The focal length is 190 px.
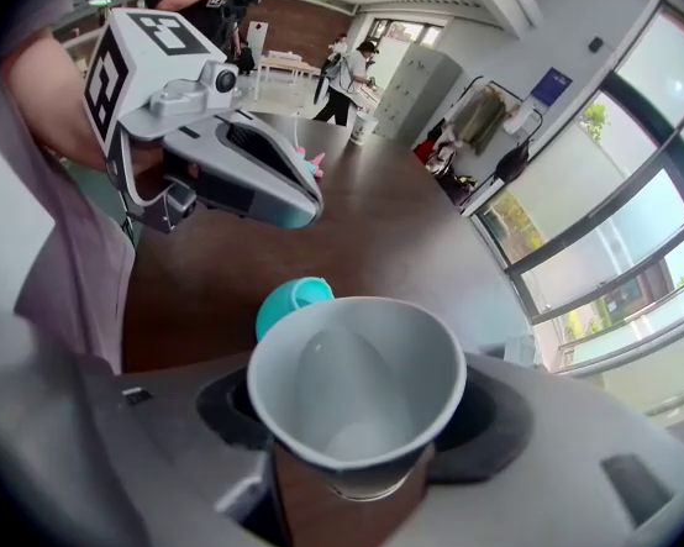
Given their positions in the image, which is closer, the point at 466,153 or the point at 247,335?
the point at 247,335

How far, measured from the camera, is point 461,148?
5.870 feet

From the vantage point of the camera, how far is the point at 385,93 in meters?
2.271

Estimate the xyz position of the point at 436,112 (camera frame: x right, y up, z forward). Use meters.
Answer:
(1.381, 2.391, 1.984)

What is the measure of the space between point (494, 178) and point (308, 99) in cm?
364.8

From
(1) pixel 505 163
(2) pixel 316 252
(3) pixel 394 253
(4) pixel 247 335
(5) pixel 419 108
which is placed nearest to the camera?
(4) pixel 247 335

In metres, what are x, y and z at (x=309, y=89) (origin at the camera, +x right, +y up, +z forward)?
(-0.849, 4.166, 3.094)

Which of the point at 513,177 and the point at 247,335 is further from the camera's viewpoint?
the point at 513,177

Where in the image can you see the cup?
(356, 375)

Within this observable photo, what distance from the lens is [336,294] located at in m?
0.276

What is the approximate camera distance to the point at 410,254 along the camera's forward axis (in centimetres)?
36.3

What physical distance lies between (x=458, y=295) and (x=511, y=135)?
7.608ft

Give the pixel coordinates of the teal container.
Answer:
(287, 306)

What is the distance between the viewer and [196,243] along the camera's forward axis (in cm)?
23.6

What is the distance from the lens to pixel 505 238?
1.887 meters

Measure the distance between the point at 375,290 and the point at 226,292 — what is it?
220 mm

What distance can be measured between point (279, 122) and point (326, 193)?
320 millimetres

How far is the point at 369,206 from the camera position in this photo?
0.389 meters

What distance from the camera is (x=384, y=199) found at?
0.420 meters
